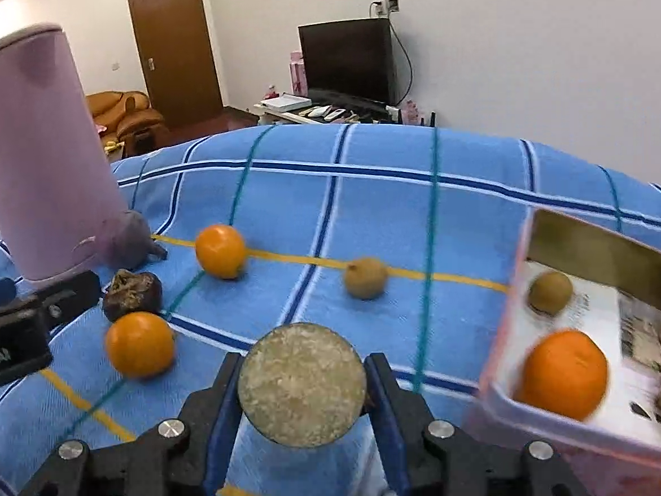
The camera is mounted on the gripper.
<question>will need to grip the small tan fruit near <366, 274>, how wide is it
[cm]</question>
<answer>3 cm</answer>
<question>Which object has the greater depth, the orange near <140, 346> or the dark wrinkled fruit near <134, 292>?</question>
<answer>the dark wrinkled fruit</answer>
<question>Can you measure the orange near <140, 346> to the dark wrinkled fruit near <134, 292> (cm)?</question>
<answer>5 cm</answer>
